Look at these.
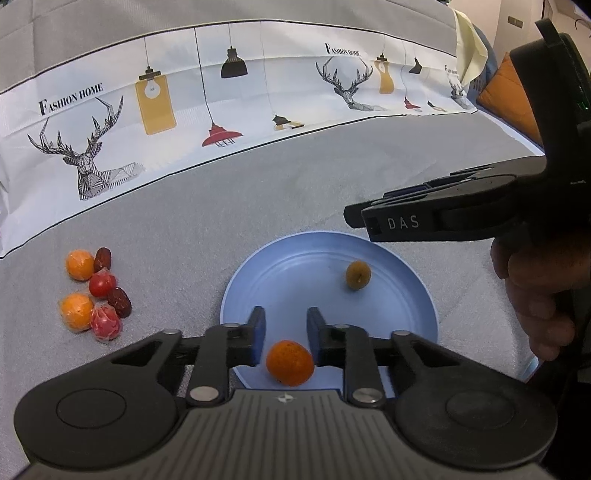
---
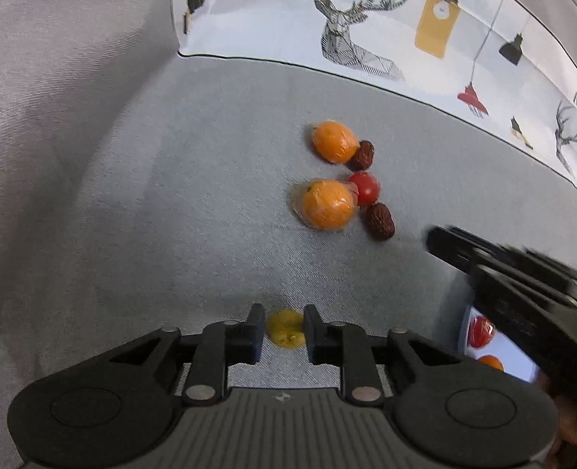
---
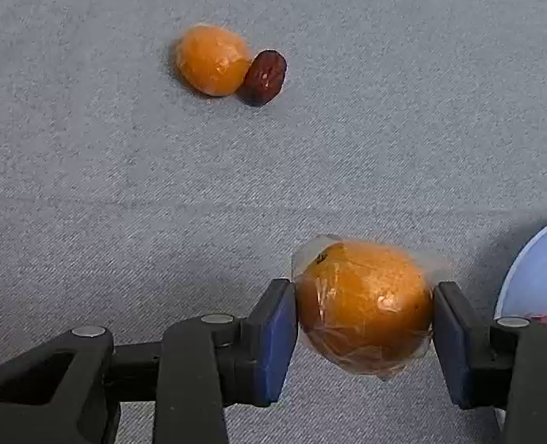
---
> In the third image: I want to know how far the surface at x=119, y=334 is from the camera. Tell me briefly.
About 24.2 cm.
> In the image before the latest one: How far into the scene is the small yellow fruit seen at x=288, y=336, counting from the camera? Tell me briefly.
Somewhere near 14.0 cm.
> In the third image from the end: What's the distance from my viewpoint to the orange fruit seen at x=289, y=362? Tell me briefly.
19.0 cm from the camera.
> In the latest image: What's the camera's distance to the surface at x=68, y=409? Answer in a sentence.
I'd estimate 7.6 cm.
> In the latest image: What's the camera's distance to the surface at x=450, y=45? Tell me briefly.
Somewhere near 36.9 cm.
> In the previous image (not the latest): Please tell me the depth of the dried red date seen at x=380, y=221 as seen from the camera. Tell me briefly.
22.3 cm, roughly.
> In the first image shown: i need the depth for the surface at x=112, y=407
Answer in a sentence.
That's 4.7 cm.
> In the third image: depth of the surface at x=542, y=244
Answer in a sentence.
Its depth is about 27.5 cm.
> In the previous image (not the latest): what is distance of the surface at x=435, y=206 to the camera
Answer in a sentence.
I'd say 26.4 cm.
